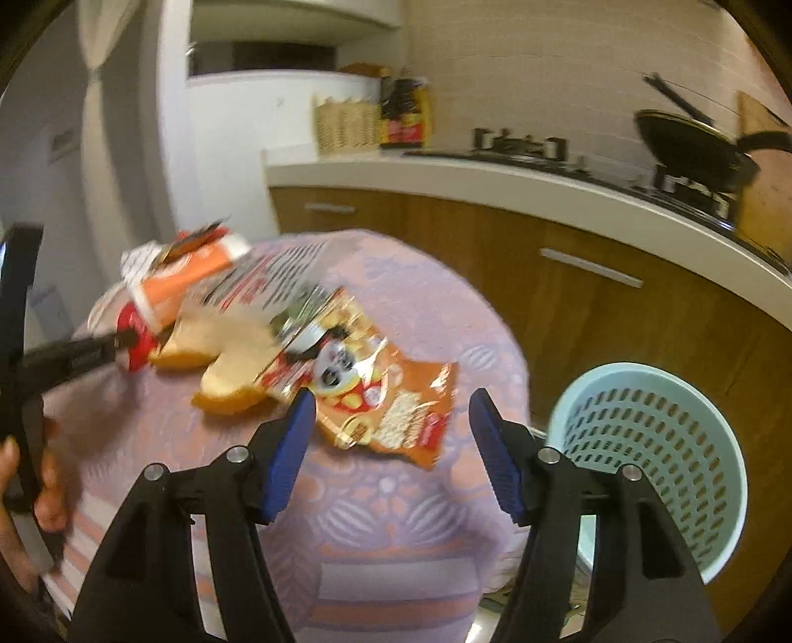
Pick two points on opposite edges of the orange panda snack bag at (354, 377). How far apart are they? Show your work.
Real size ≈ 10.0 cm
Opposite edges: (294, 338), (442, 436)
Apparent size = √((442 − 294)² + (436 − 338)²) = 178 px
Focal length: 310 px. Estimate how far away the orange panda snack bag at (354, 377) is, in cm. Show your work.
Distance = focal length × real size ÷ apparent size = 310 × 10.0 ÷ 178 = 17.4 cm
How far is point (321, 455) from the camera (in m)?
0.159
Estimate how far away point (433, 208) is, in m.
0.435
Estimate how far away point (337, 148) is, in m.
0.674
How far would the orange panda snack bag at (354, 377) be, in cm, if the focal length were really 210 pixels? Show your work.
Distance = focal length × real size ÷ apparent size = 210 × 10.0 ÷ 178 = 11.8 cm
